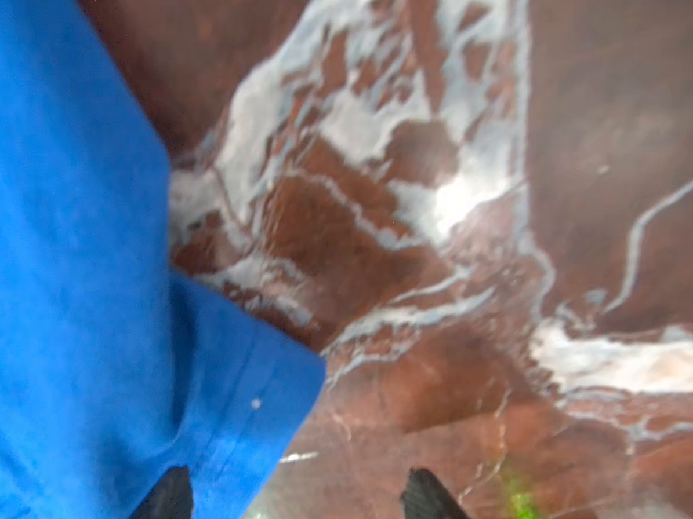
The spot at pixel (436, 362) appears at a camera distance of 9.9cm.
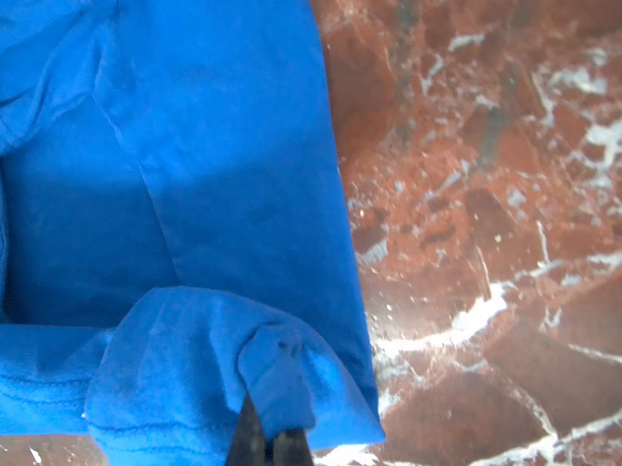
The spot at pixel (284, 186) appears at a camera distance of 17.3cm.
